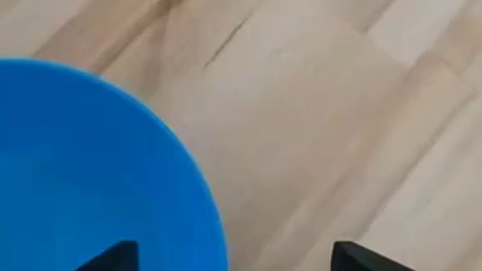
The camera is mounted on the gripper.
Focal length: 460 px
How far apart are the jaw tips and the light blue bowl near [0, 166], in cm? 10.4 centimetres
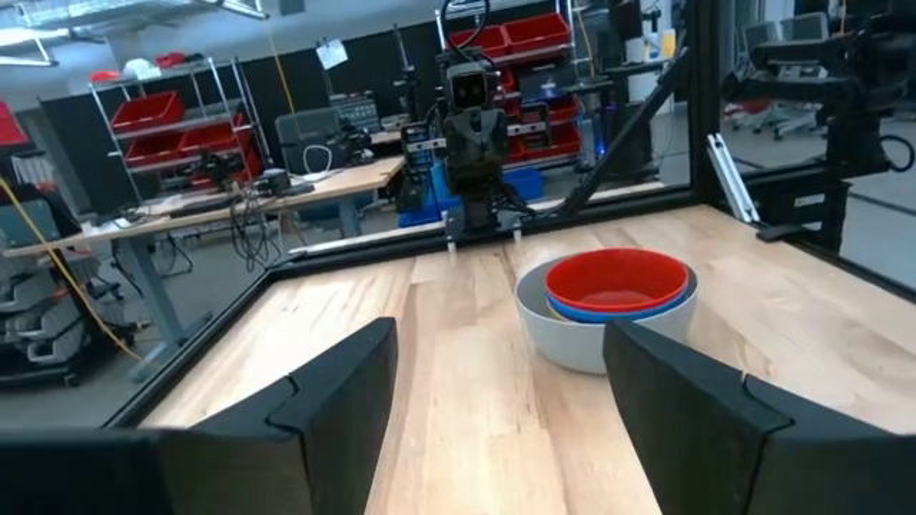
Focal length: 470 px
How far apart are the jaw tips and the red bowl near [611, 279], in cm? 37.1 centimetres
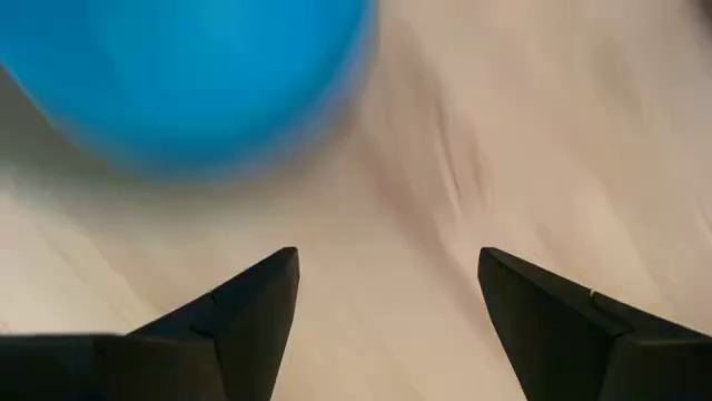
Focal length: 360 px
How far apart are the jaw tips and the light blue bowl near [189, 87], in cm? 12.8 centimetres
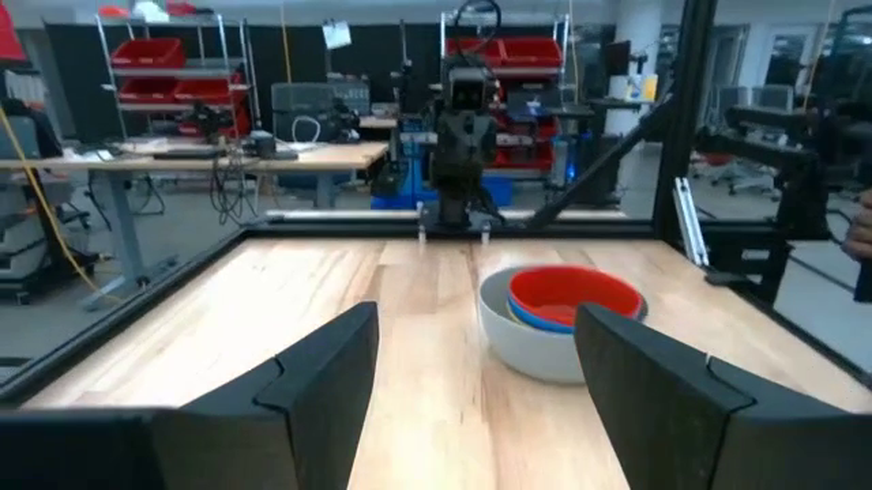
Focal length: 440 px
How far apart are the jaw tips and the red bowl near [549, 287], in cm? 36.6 centimetres
